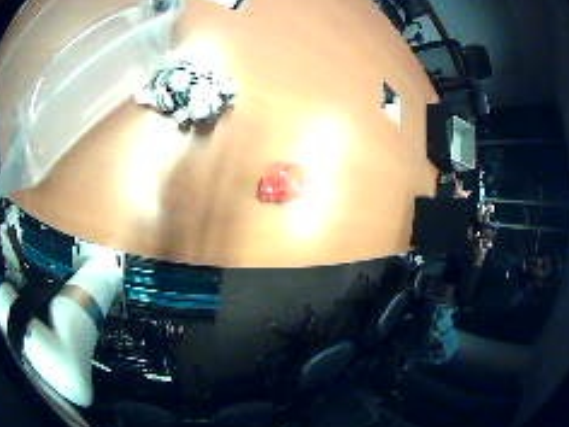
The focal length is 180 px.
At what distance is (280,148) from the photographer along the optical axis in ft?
1.387

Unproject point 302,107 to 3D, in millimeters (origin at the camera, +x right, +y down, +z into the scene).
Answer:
(48, -287, 431)

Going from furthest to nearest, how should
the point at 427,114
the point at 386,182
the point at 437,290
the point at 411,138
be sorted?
the point at 437,290 → the point at 427,114 → the point at 411,138 → the point at 386,182

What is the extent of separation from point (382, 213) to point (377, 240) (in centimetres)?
11.3

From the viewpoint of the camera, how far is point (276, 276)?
4.652ft

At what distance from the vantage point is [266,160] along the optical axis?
0.410m

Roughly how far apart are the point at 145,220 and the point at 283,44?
558 mm

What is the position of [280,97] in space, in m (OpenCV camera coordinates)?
(-0.012, -0.291, 0.395)

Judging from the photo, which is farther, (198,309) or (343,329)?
(343,329)

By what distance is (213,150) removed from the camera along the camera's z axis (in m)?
0.347

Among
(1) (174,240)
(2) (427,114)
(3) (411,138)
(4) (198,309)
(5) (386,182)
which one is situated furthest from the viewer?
(2) (427,114)

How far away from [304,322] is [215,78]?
195.1cm

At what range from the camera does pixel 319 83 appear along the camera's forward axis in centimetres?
44.2

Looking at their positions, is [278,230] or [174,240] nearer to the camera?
[174,240]

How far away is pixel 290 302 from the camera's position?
5.026 feet

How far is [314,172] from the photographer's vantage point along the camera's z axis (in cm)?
48.6

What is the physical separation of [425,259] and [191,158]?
155.7 cm

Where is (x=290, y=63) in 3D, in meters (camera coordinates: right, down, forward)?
(0.012, -0.407, 0.386)

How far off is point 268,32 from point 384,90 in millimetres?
577

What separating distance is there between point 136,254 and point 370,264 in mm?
2273

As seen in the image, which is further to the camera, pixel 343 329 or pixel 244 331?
pixel 343 329

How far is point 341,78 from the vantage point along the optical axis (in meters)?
0.480

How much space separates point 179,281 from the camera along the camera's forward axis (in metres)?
0.390
